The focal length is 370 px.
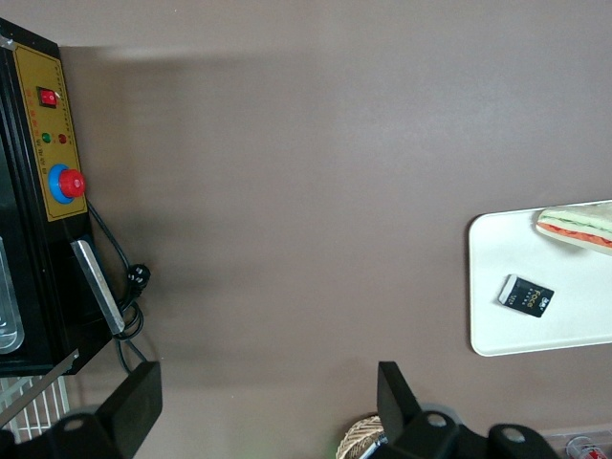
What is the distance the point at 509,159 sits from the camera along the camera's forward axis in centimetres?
59.7

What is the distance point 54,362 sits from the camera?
486mm

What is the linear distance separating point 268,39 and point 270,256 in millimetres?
337

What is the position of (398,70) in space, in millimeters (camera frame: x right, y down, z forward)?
(138, -253, 569)

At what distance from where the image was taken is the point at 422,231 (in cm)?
61.8

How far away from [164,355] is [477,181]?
1.999 feet

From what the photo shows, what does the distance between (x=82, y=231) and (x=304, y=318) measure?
1.242 feet

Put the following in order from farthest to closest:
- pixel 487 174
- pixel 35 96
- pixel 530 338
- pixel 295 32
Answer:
pixel 530 338 → pixel 487 174 → pixel 295 32 → pixel 35 96

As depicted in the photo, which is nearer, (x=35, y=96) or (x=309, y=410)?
(x=35, y=96)

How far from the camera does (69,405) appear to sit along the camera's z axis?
671 mm

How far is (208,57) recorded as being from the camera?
0.561 meters

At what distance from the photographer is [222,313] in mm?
637

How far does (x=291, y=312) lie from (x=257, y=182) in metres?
0.228

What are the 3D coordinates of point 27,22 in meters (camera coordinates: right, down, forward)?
(-0.409, -0.308, 0.540)

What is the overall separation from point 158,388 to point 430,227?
0.549 m

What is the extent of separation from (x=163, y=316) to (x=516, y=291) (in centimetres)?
59.9

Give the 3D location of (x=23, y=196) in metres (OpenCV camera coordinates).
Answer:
(-0.350, -0.047, 0.453)

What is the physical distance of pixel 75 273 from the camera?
521mm

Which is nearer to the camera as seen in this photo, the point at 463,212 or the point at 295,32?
the point at 295,32

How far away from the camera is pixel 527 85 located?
57.8 cm

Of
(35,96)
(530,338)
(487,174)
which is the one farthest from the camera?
(530,338)

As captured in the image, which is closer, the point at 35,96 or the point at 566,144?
the point at 35,96

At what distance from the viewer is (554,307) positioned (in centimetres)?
64.7
